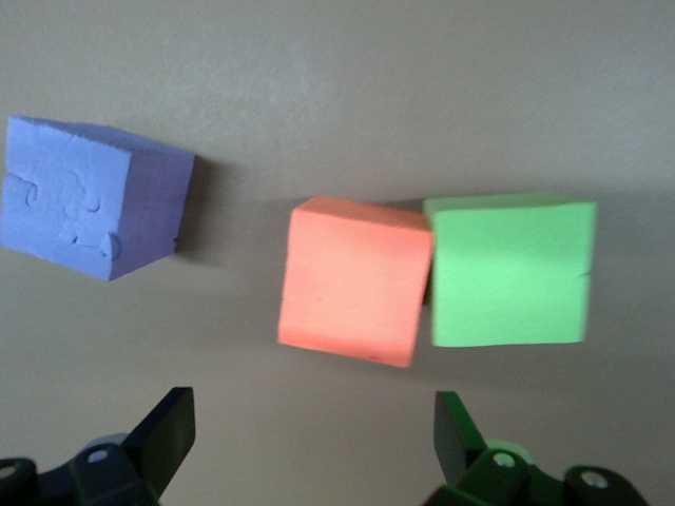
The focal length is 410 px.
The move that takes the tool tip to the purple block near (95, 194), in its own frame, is ten centimetres left, nine centimetres up and two centimetres forward.
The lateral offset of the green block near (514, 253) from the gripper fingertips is eight centimetres right.
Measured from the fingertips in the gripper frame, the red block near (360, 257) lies two centimetres right, six centimetres up and one centimetre forward.
